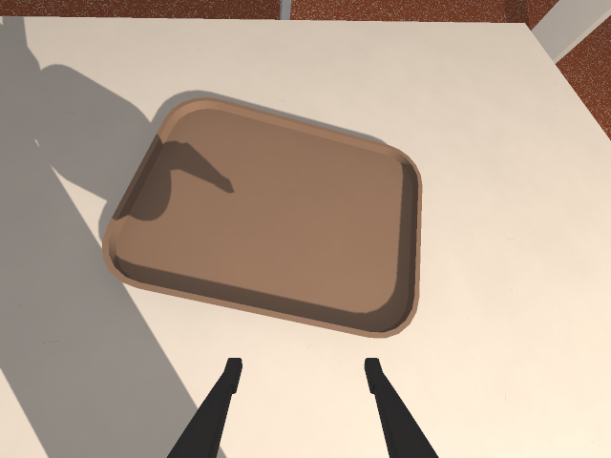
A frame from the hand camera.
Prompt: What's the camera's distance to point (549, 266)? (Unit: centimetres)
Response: approximately 28.1 centimetres

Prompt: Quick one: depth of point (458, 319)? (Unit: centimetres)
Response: approximately 24.5 centimetres

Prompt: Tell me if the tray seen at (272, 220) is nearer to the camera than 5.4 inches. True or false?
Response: false

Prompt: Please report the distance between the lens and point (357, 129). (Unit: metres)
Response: approximately 0.308 metres

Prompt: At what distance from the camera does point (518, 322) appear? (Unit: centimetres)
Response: approximately 25.3 centimetres

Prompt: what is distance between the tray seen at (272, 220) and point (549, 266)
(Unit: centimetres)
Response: approximately 31.6 centimetres

